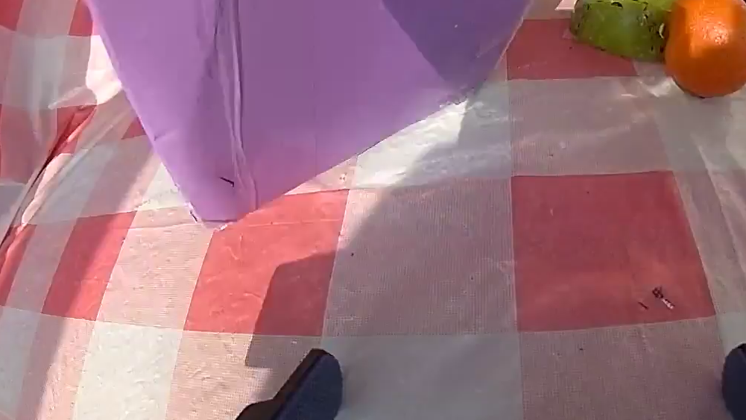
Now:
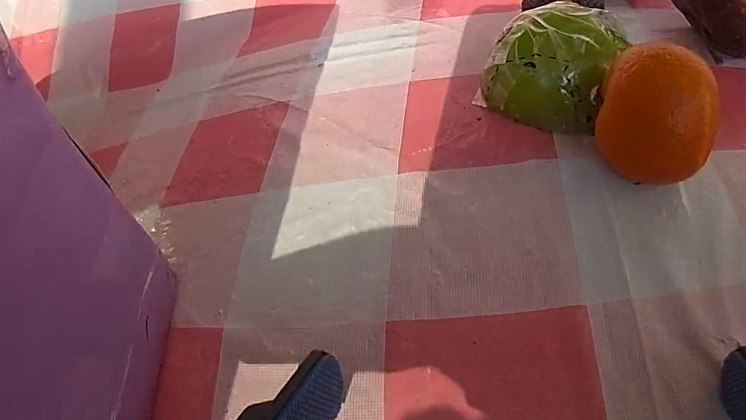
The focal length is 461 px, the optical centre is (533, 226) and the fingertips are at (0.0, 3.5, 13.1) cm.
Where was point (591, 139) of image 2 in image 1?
[662, 65]
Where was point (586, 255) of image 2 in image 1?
[668, 140]
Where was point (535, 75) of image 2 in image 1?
[620, 13]
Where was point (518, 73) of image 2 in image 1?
[606, 11]
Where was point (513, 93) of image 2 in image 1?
[602, 27]
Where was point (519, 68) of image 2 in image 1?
[608, 6]
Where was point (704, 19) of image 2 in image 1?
out of view
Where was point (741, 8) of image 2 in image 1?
out of view
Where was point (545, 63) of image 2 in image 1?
[629, 3]
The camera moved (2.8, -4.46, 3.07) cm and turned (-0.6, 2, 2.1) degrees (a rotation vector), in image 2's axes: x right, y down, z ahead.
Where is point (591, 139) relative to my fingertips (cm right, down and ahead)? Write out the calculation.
In image 1: (662, 65)
Lens distortion: too large to triangulate
Depth ≈ 16.6 cm
Right of the camera = (x − centre x) × depth ÷ focal length = (591 − 533) × 16.6 ÷ 461 = 2.1 cm
Down from the camera = (y − centre y) × depth ÷ focal length = (139 − 226) × 16.6 ÷ 461 = -3.1 cm
From the fingertips = (right, down, depth) − fingertips = (2.1, -3.1, 16.6) − (0.0, 3.5, 13.1) = (2.1, -6.6, 3.5) cm
If I closed now, would that point be between the fingertips? no
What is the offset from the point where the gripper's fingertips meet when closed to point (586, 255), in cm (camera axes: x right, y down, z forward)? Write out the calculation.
In image 1: (668, 140)
Lens distortion: small
With the camera's turn undone = (668, 140) rotated by (0.6, -2, -2.1) degrees = (648, 131)
Disparity in y = 131 − 255 = -124 px
Pixels from centre = 131 − 226 = -95 px
Depth = (focal length × move down − pixels from centre × move ahead) ÷ disparity = (461 × (-4.46) − (-95) × 3.07) ÷ (-124) = (-2056.06 − (-291.65)) ÷ (-124) = -1764.41 ÷ (-124) = 14.2 cm
Right of the camera = (x − centre x) × depth ÷ focal length = (586 − 533) × 14.2 ÷ 461 = 1.6 cm
Down from the camera = (y − centre y) × depth ÷ focal length = (255 − 226) × 14.2 ÷ 461 = 0.9 cm
From the fingertips = (right, down, depth) − fingertips = (1.6, 0.9, 14.2) − (0.0, 3.5, 13.1) = (1.6, -2.6, 1.1) cm
If I closed now, would that point be between the fingertips? no
